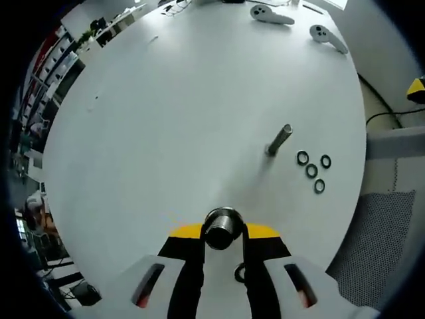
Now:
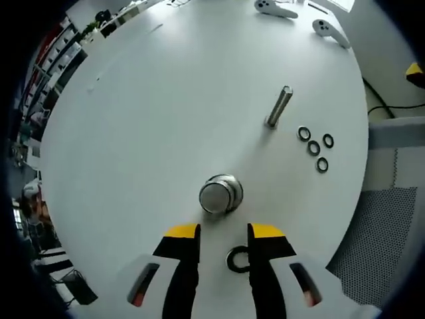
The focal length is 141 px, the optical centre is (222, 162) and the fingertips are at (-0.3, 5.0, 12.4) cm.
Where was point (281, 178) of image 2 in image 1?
[279, 201]
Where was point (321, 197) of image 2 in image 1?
[317, 215]
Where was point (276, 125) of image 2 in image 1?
[276, 153]
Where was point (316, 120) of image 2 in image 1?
[314, 140]
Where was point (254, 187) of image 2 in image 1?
[254, 210]
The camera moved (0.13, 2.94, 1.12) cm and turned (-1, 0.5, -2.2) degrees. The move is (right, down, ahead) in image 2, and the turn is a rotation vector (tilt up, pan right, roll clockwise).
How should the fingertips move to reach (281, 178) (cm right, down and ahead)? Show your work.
In image 1: (279, 201)
Lens distortion: too large to triangulate
Depth ≈ 13.9 cm
Right of the camera ≈ 6.2 cm
Down from the camera ≈ 1.7 cm
From the fingertips = (right, down, depth) - fingertips = (6.2, 1.7, 13.9) - (-0.3, 5.0, 12.4) = (6.5, -3.3, 1.5) cm
Between the fingers? no
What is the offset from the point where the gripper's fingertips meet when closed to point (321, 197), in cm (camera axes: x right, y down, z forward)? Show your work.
In image 1: (317, 215)
Lens distortion: too large to triangulate
Depth ≈ 13.1 cm
Right of the camera ≈ 11.6 cm
Down from the camera ≈ 4.0 cm
From the fingertips = (right, down, depth) - fingertips = (11.6, 4.0, 13.1) - (-0.3, 5.0, 12.4) = (11.9, -1.0, 0.7) cm
Between the fingers? no
